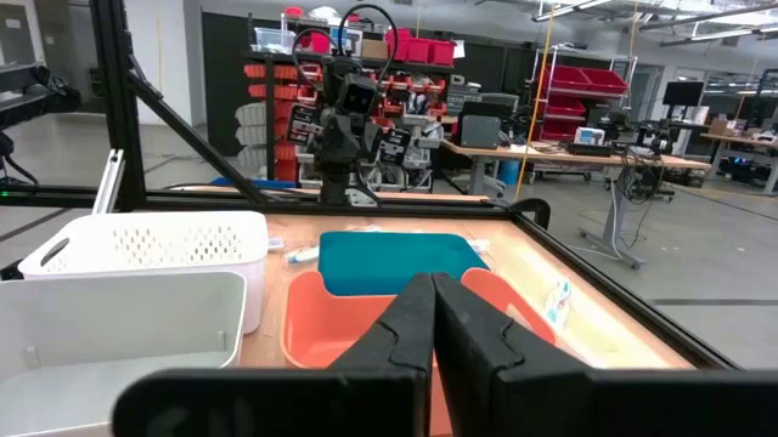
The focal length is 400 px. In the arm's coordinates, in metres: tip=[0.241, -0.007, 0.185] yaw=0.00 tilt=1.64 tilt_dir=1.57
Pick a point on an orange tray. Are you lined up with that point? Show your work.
Orange tray: at (328, 319)
Going straight down, the gripper lands: below the image
Gap right in the image: about -0.059 m
Gap up in the image: about 0.237 m
Image right, in the arm's axes = (cos(yaw), sin(yaw)) = (cos(0.00), sin(0.00)) = (1.000, 0.000)
Image up, in the arm's axes = (-sin(yaw), cos(yaw)) = (0.000, 1.000)
Move = gap right * image right + gap up * image up = -0.059 * (1.000, 0.000) + 0.237 * (0.000, 1.000) = (-0.059, 0.237) m
New position = tip + move = (0.241, -0.007) + (-0.059, 0.237) = (0.182, 0.230) m
Distance to move = sqrt((-0.059)^2 + 0.237^2) = 0.244 m
Lined up (within 0.02 m)? 0.244 >= 0.02, so no
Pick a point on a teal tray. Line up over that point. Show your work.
Teal tray: at (371, 261)
Going straight down, the gripper lands: below the image
Gap right in the image: about -0.025 m
Gap up in the image: about 0.373 m
Image right, in the arm's axes = (cos(yaw), sin(yaw)) = (cos(0.00), sin(0.00)) = (1.000, 0.000)
Image up, in the arm's axes = (-sin(yaw), cos(yaw)) = (0.000, 1.000)
Move = gap right * image right + gap up * image up = -0.025 * (1.000, 0.000) + 0.373 * (0.000, 1.000) = (-0.025, 0.373) m
New position = tip + move = (0.241, -0.007) + (-0.025, 0.373) = (0.216, 0.366) m
Distance to move = sqrt((-0.025)^2 + 0.373^2) = 0.374 m
Lined up already (within 0.02 m)? 0.374 >= 0.02, so no
